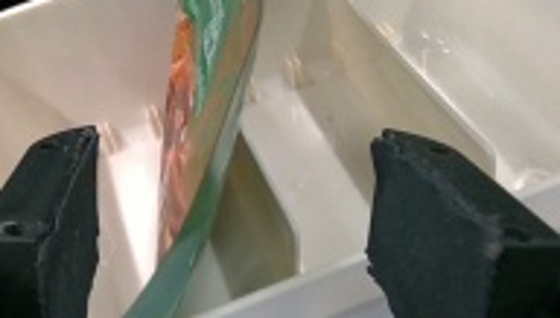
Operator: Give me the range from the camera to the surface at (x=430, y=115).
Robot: approx. 25.0cm
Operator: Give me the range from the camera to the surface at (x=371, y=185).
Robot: approx. 29.0cm
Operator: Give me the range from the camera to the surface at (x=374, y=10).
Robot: approx. 32.9cm
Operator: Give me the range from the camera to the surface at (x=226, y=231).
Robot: approx. 26.6cm
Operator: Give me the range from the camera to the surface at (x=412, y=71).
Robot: approx. 24.7cm
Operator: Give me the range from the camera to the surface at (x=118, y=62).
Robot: approx. 28.6cm
